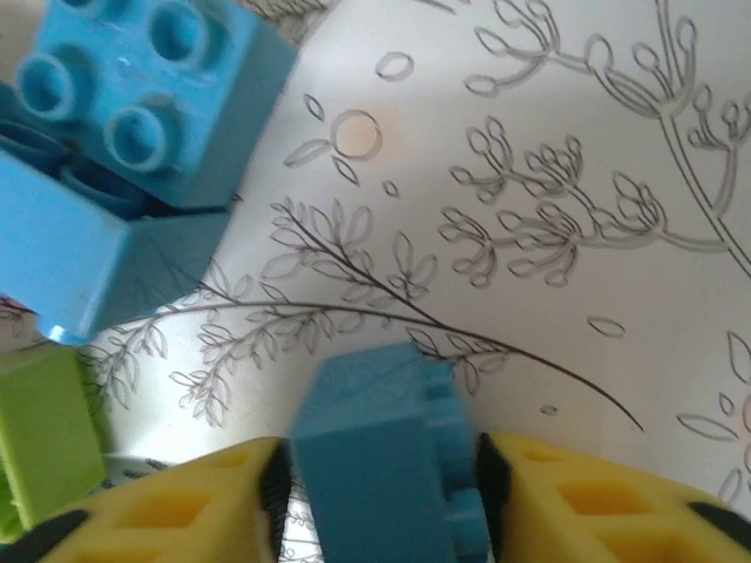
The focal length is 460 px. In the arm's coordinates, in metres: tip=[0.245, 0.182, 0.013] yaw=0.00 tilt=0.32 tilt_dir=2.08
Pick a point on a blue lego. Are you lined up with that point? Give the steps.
Blue lego: pixel (370, 459)
Going straight down, the gripper lands at: (384, 455)
Error right in the picture ≈ 0.003 m
Error up in the picture ≈ 0.017 m
Picture right, in the arm's axes = (cos(yaw), sin(yaw)) = (cos(0.00), sin(0.00)) = (1.000, 0.000)
Picture up, in the arm's axes = (-sin(yaw), cos(yaw)) = (0.000, 1.000)
Move = error right · picture right + error up · picture up = 0.003 · (1.000, 0.000) + 0.017 · (0.000, 1.000) = (0.003, 0.017) m
Goal = tip + move = (0.245, 0.182) + (0.003, 0.017) = (0.248, 0.199) m
Length of the move = √(0.003² + 0.017²) = 0.017 m
Lined up (within 0.02 m)? 0.017 < 0.02, so yes
